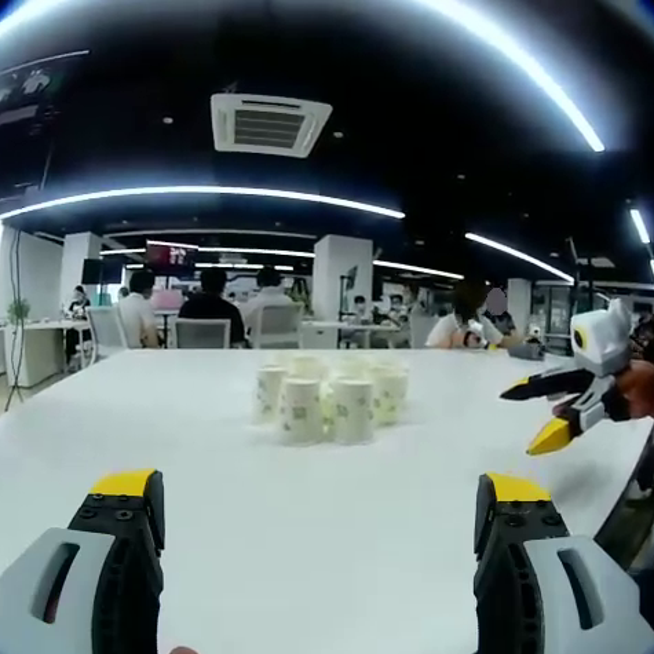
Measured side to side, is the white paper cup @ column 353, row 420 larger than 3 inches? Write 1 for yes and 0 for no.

0

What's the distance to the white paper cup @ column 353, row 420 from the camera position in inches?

Somewhere near 14.8 inches.

